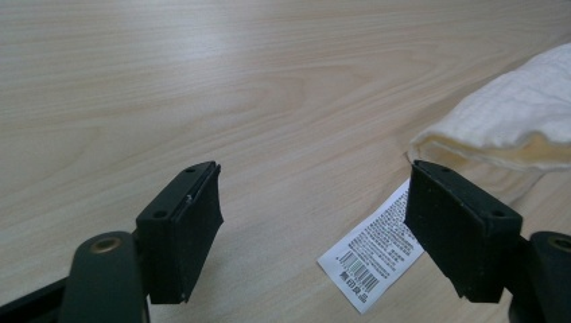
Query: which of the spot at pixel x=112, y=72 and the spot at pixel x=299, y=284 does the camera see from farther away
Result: I think the spot at pixel x=112, y=72.
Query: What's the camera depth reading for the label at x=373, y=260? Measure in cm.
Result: 13.5 centimetres.
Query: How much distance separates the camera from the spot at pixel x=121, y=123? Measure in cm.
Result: Looks like 15.2 centimetres.
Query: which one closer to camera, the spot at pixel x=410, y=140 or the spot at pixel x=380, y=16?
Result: That's the spot at pixel x=410, y=140.
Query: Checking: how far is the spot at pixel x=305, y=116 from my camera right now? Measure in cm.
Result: Looks like 18.4 centimetres.
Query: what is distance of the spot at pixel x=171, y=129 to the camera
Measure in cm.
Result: About 15.6 centimetres from the camera.
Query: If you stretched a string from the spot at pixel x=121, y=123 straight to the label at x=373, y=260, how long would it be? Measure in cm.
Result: Estimated: 14.3 centimetres.
